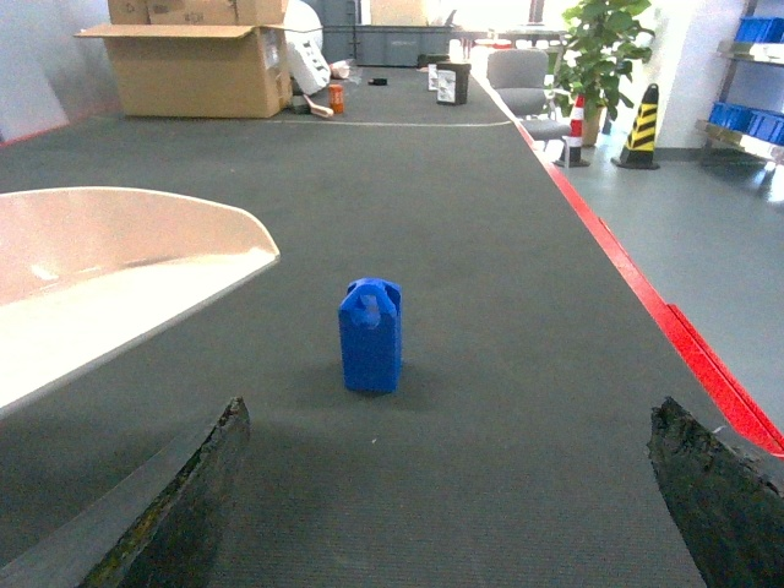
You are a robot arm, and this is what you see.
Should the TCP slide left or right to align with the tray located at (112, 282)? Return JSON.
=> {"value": "left"}
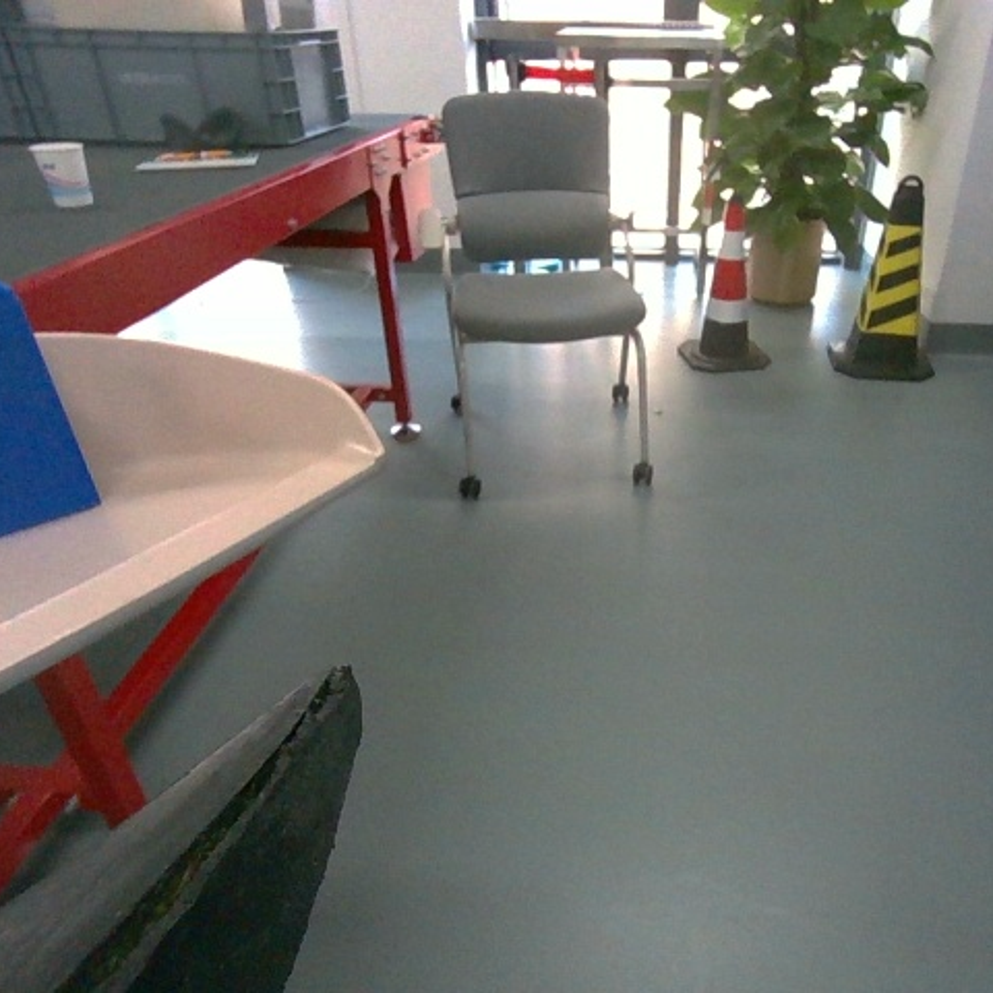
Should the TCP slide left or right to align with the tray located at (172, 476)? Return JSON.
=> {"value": "left"}
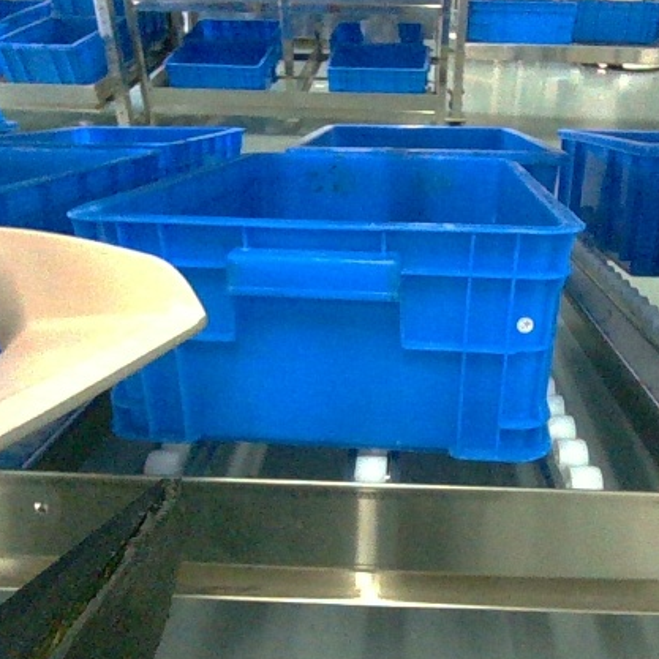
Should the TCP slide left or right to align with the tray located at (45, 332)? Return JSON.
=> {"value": "left"}
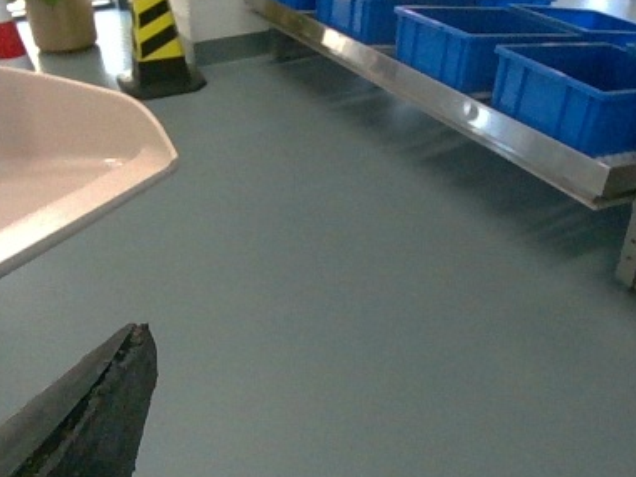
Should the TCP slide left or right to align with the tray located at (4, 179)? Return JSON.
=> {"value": "left"}
